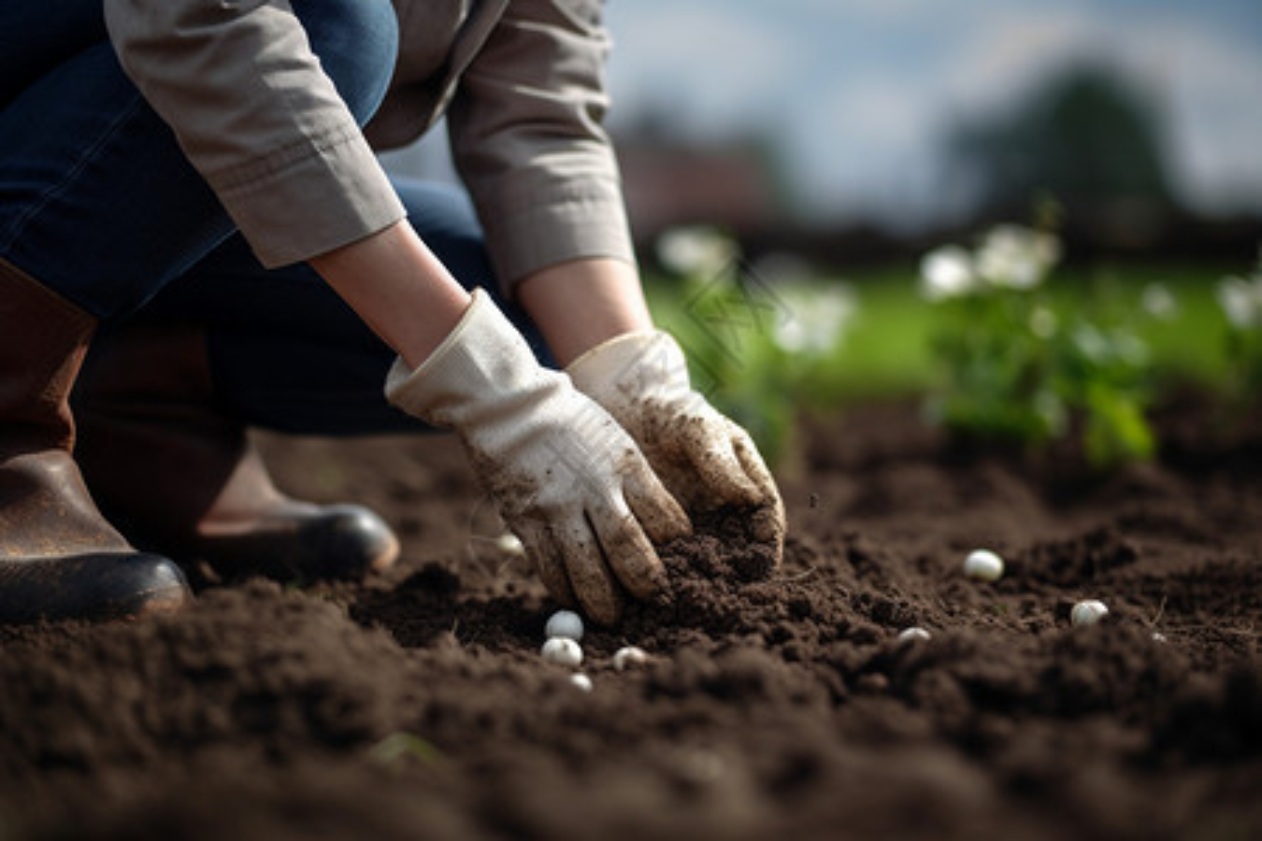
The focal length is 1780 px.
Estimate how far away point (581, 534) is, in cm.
118.7
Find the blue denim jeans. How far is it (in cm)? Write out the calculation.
Pixel: (315, 329)
Opposite edges: (211, 360), (489, 270)
Size in pixels = sqrt((489 - 211)^2 + (360 - 270)^2) = 292 px
Real size ≈ 22.7 cm
Depth = focal length * real size / size in pixels = 1780 * 22.7 / 292 = 138.4 cm
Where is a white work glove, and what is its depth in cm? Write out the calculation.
Pixel: (548, 463)
Opposite edges: (444, 340), (654, 592)
Size in pixels = sqrt((654 - 444)^2 + (592 - 340)^2) = 328 px
Real size ≈ 22.0 cm
Depth = focal length * real size / size in pixels = 1780 * 22.0 / 328 = 119.4 cm
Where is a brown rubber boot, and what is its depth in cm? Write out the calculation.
Pixel: (203, 469)
Opposite edges: (85, 371), (351, 578)
Size in pixels = sqrt((351 - 85)^2 + (578 - 371)^2) = 337 px
Real size ≈ 26.0 cm
Depth = focal length * real size / size in pixels = 1780 * 26.0 / 337 = 137.3 cm
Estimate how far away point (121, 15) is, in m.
1.118
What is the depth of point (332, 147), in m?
1.130
